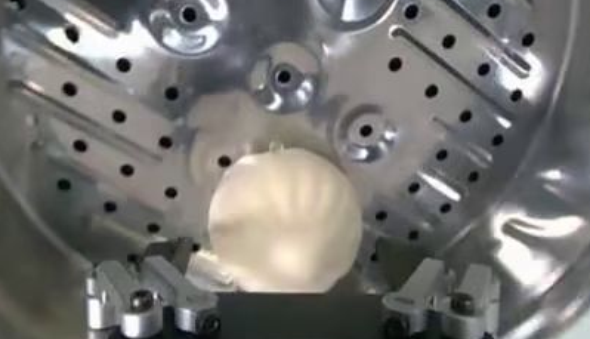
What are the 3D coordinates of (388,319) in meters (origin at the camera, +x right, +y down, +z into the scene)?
(0.028, 0.045, 0.155)

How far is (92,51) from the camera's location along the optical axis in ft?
0.671

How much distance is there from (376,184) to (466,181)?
0.159ft

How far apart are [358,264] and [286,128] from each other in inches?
3.85

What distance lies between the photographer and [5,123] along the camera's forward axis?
0.696ft

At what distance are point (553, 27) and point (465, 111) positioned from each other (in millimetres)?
55

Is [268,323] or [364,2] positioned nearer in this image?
[268,323]

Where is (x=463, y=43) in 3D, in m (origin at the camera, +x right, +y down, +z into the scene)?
(0.078, -0.059, 0.230)

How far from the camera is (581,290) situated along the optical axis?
21.5 cm

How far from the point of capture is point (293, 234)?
0.723 feet

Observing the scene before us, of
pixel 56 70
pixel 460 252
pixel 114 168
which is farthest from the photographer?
pixel 460 252

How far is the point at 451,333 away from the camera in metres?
0.152

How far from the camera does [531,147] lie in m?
0.257

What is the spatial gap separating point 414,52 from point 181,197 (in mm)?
134

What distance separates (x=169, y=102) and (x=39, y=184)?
0.250 ft

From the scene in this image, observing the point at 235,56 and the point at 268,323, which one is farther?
the point at 235,56

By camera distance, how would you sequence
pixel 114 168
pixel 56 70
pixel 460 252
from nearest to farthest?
pixel 56 70, pixel 114 168, pixel 460 252

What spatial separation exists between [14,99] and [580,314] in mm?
263

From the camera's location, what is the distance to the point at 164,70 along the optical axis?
0.704ft

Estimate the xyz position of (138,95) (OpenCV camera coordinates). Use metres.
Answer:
(-0.072, -0.034, 0.218)

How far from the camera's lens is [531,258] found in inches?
9.21

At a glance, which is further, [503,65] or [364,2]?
[503,65]

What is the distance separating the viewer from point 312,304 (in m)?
0.164
